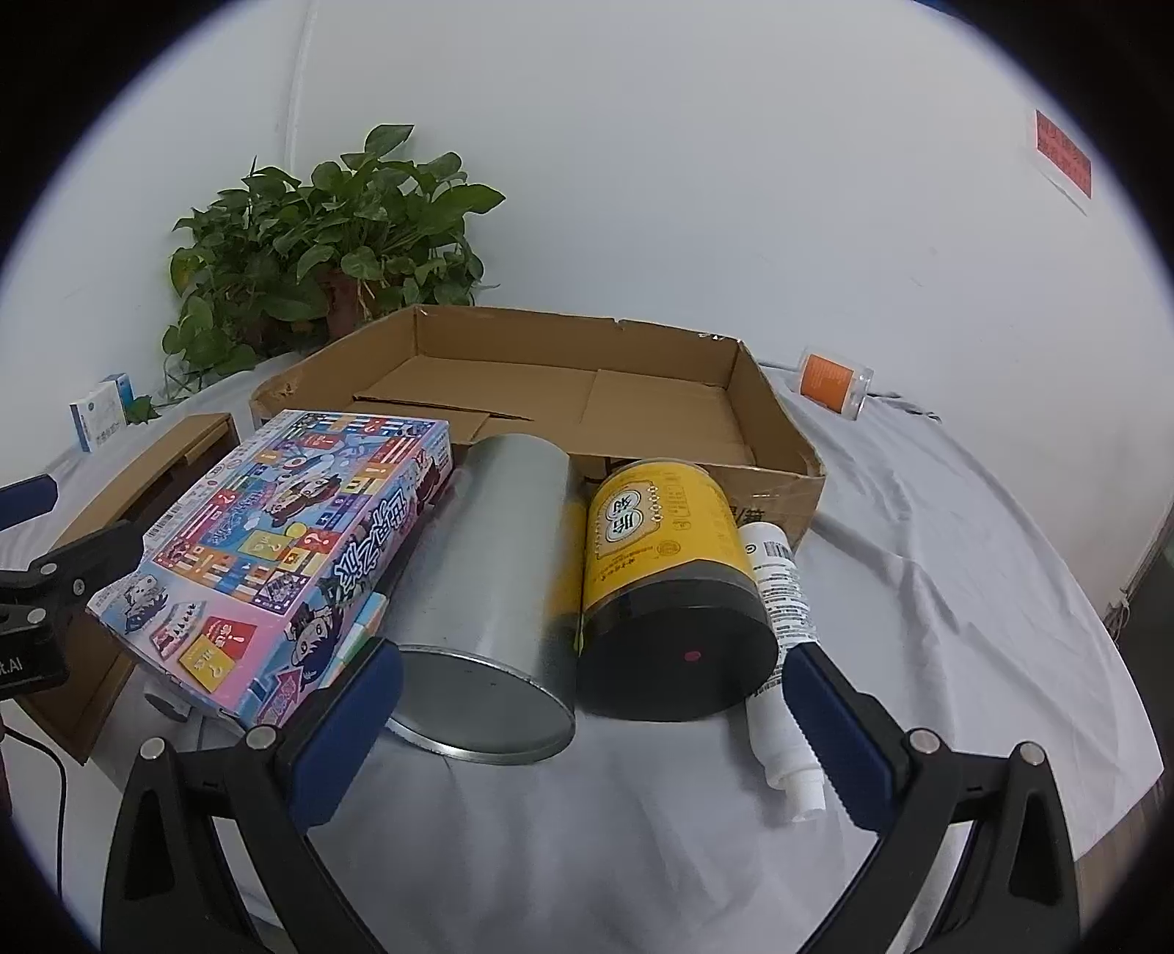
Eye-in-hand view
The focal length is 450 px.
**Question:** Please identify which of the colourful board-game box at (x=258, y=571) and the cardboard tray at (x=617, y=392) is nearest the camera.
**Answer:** the colourful board-game box

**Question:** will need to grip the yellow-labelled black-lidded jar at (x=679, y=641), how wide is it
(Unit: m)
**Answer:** 0.072m

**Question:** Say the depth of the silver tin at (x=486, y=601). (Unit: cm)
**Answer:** 15.0cm

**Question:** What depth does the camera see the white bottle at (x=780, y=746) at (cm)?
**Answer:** 15.4cm

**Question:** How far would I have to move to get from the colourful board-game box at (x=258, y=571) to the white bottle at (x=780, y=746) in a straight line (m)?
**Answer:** 0.215m

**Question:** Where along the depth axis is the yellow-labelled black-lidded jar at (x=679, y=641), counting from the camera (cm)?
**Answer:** 15.9cm

